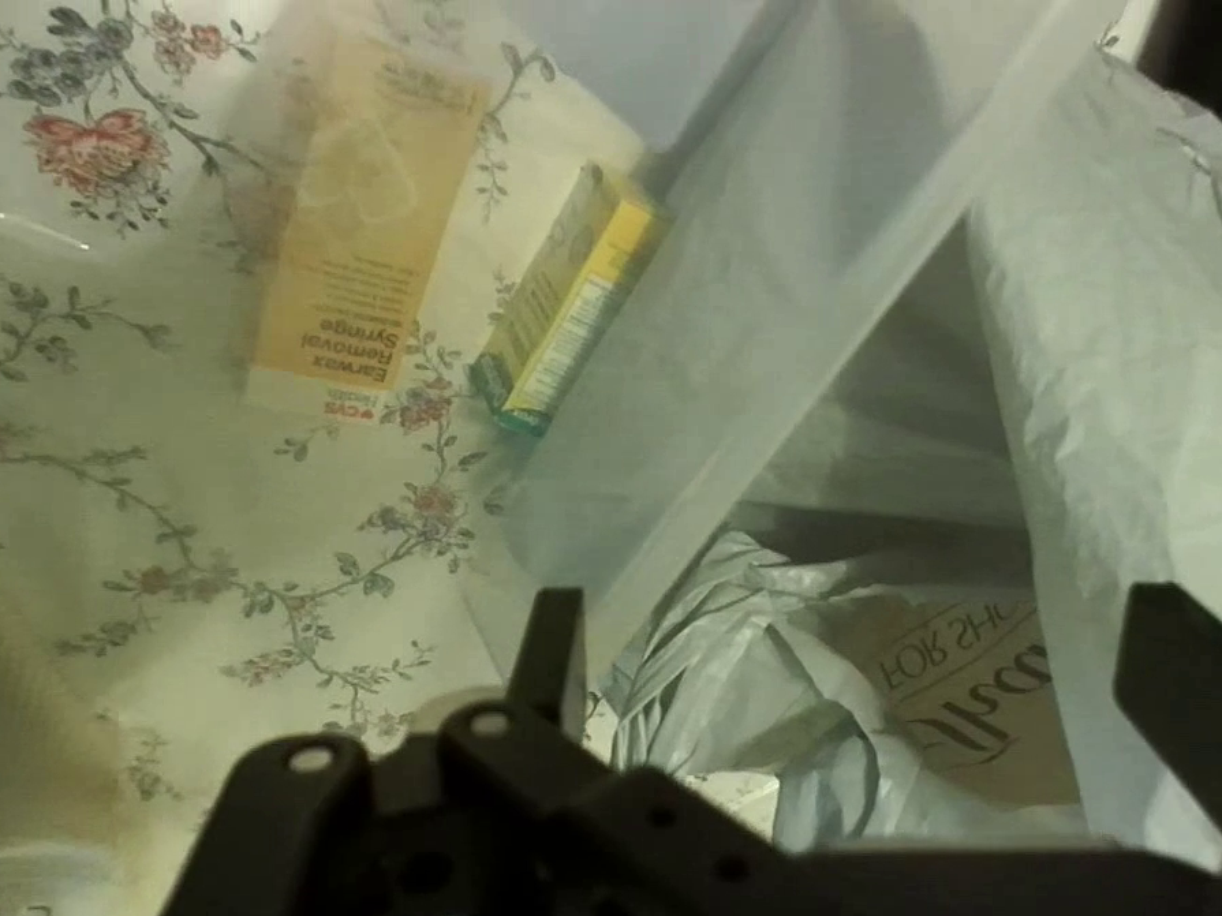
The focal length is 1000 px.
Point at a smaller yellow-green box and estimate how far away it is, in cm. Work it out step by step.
Pixel: (606, 230)
Edges: (498, 419), (633, 183)
Span in the image = sqrt((633 - 498)**2 + (419 - 183)**2) = 272 px
Real span ~ 10.6 cm
Distance from the camera = focal length * real span / span in the image = 1000 * 10.6 / 272 = 39.0 cm
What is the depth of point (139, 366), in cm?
36.8
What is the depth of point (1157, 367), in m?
0.247
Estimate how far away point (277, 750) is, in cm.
10.7
